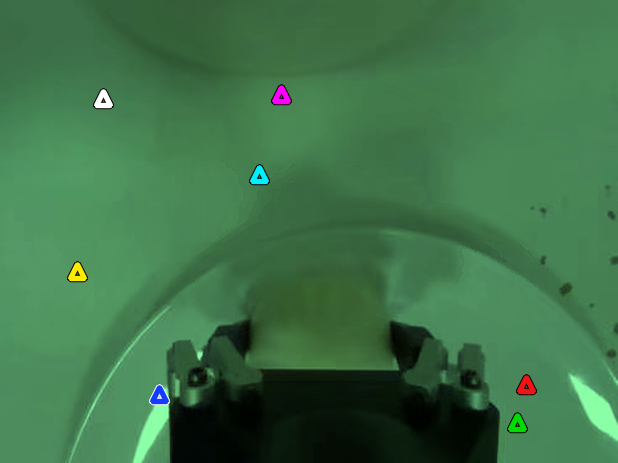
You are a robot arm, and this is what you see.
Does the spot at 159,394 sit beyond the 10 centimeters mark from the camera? yes
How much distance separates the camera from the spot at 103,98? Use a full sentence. The photo places the spot at 103,98 at a depth of 25.2 centimeters.
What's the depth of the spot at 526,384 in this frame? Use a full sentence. In this image, the depth of the spot at 526,384 is roughly 23.9 centimeters.
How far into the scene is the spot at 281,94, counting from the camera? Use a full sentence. The camera's distance to the spot at 281,94 comes out to 25.6 centimeters.
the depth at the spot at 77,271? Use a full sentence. The spot at 77,271 is at a depth of 23.9 centimeters.
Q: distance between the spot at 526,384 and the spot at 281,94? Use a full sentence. The distance from the spot at 526,384 to the spot at 281,94 is 22.6 centimeters.
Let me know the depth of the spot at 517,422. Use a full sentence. Relative to the camera, the spot at 517,422 sits at a depth of 23.6 centimeters.
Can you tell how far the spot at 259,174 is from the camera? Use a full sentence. The spot at 259,174 appears at a camera distance of 25.0 centimeters.
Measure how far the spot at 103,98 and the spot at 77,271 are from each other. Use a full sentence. The spot at 103,98 and the spot at 77,271 sit about 10.7 centimeters from each other.
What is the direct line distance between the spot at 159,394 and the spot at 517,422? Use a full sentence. distance from the spot at 159,394 to the spot at 517,422 is roughly 20.4 centimeters
